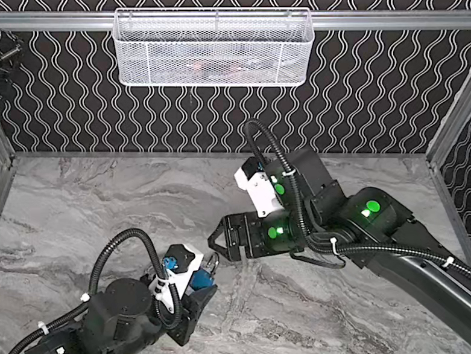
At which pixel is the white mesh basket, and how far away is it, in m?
(278, 56), 0.883 m
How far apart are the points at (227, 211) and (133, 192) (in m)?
0.25
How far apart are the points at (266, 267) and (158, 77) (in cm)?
47.3
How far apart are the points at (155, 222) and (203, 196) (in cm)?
13.9
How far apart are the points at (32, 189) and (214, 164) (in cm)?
47.5
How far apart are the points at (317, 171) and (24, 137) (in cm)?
92.5
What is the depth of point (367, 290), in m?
0.98
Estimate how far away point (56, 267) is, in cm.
99.9
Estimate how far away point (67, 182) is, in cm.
116.6
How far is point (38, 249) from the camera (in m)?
1.04
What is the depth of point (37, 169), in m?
1.20
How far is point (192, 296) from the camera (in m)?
0.64
